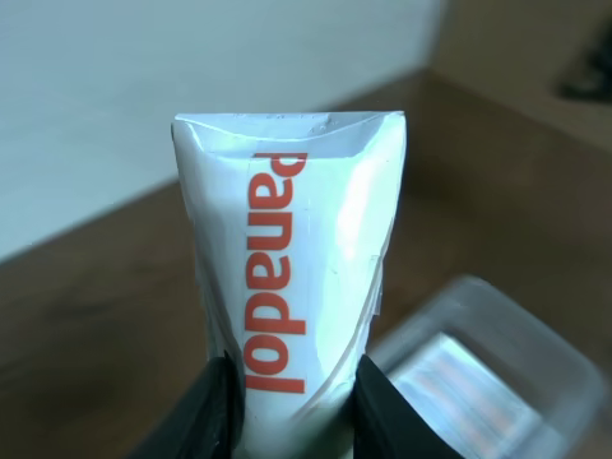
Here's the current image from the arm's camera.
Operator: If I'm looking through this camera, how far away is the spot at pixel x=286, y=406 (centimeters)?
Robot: 7.9 centimetres
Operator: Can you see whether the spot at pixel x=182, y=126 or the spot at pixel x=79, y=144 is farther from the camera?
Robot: The spot at pixel x=79, y=144
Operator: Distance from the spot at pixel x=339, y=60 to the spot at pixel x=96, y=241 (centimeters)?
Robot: 50.3 centimetres
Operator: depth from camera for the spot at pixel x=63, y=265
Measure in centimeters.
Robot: 45.2 centimetres
